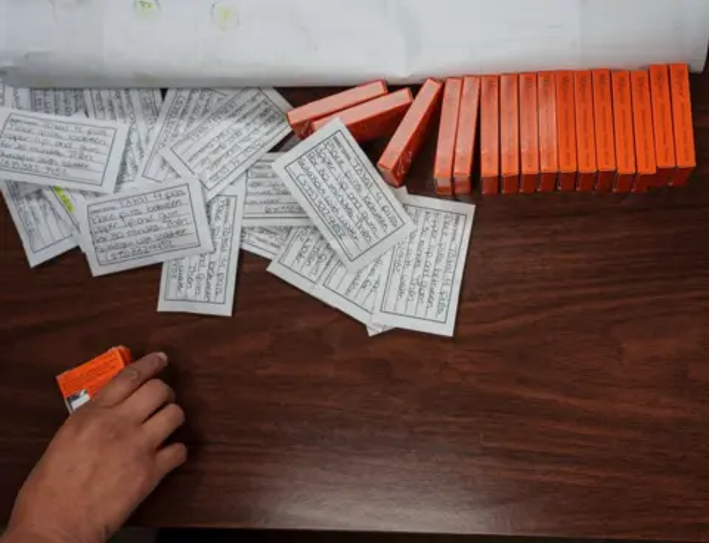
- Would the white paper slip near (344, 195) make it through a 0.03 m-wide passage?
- no
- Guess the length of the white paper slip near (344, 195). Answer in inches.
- 4.7 in, roughly.
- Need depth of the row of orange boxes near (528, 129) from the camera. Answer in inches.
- Looks like 43.1 in.
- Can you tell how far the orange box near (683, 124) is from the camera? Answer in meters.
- Around 1.077 m.
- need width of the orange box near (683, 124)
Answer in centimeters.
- 1.6 cm wide.
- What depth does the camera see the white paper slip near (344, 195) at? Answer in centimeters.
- Depth: 112.1 cm.
